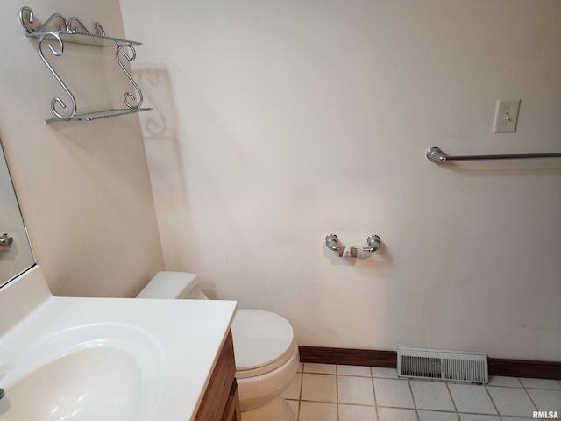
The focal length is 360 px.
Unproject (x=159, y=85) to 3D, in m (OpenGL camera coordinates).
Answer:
(-0.51, 0.52, -1.49)

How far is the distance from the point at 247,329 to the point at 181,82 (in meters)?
1.05

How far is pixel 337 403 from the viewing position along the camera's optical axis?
159 centimetres

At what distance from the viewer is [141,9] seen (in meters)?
1.40

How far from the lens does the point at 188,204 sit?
1.64 m

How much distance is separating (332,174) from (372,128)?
0.25 meters

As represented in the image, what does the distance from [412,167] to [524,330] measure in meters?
0.95

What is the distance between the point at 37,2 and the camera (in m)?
0.98

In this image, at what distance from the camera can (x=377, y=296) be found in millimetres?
1671

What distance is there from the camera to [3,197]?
0.89 metres

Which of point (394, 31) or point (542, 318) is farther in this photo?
point (542, 318)

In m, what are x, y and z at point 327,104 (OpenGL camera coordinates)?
(0.19, 0.43, -1.43)

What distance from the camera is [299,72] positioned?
55.3 inches

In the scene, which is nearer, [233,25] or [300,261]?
[233,25]

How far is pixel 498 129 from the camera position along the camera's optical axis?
1369mm

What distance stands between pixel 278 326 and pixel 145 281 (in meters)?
0.62

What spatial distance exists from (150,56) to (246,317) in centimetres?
115

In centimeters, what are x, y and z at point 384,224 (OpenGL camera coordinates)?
(46, -6, -156)

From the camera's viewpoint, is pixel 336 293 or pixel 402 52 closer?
pixel 402 52

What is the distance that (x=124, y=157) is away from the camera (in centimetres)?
141

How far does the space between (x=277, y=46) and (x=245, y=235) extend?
819mm
